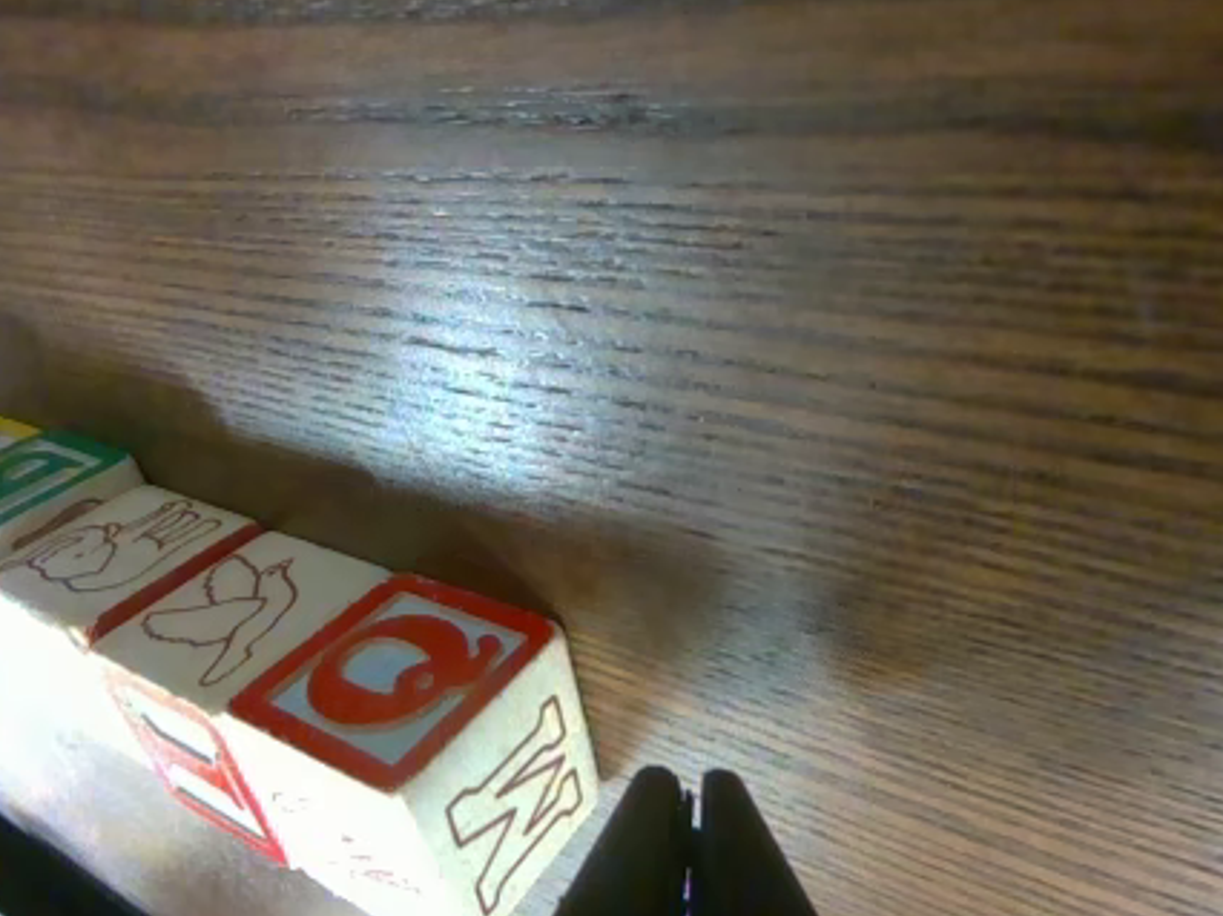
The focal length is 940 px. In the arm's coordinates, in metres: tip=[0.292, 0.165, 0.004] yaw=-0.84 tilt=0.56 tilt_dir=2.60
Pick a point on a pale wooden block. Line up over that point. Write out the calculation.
Pale wooden block: pixel (440, 802)
Spot straight below the gripper: (749, 721)
Offset right in the picture ≈ -0.023 m
Offset up in the picture ≈ -0.002 m
Picture right, in the arm's axes = (cos(yaw), sin(yaw)) = (cos(-0.84), sin(-0.84)) = (0.667, -0.745)
Picture up, in the arm's axes = (-sin(yaw), cos(yaw)) = (0.745, 0.667)
Move = offset right × picture right + offset up × picture up = -0.023 × (0.667, -0.745) + (-0.002) × (0.745, 0.667) = (-0.017, 0.016) m
New position = tip + move = (0.292, 0.165) + (-0.017, 0.016) = (0.275, 0.181) m
Length of the move = √((-0.017)² + 0.016²) = 0.023 m
Lined up already (within 0.02 m)? 0.023 ≥ 0.02, so no
